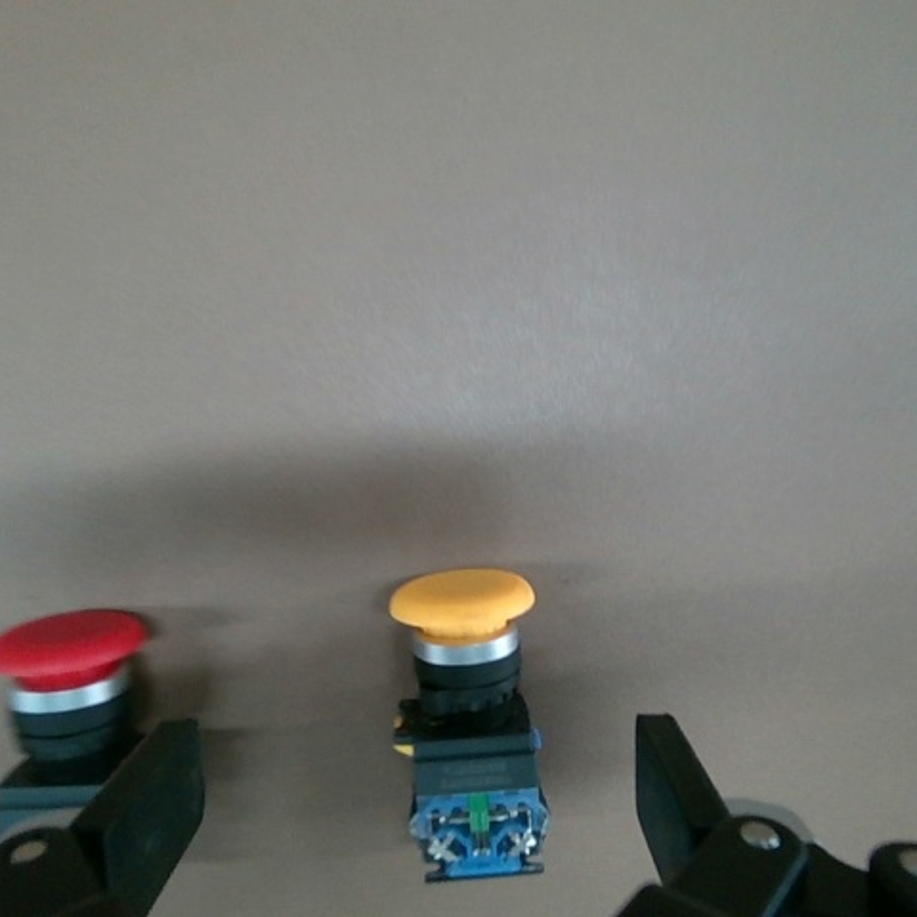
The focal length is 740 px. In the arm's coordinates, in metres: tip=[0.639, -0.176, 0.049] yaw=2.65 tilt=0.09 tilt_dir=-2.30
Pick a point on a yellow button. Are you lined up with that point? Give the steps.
Yellow button: at (455, 602)
Going straight down, the gripper lands at: (423, 671)
Offset right in the picture ≈ 0.009 m
Offset up in the picture ≈ 0.019 m
Picture right, in the arm's axes = (cos(yaw), sin(yaw)) = (cos(2.65), sin(2.65)) = (-0.882, 0.472)
Picture up, in the arm's axes = (-sin(yaw), cos(yaw)) = (-0.472, -0.882)
Move = offset right * picture right + offset up * picture up = 0.009 * (-0.882, 0.472) + 0.019 * (-0.472, -0.882) = (-0.017, -0.013) m
Target = tip + move = (0.639, -0.176) + (-0.017, -0.013) = (0.622, -0.189) m
Distance to move = sqrt((-0.017)^2 + (-0.013)^2) = 0.021 m
Lined up (within 0.02 m)? 0.021 >= 0.02, so no
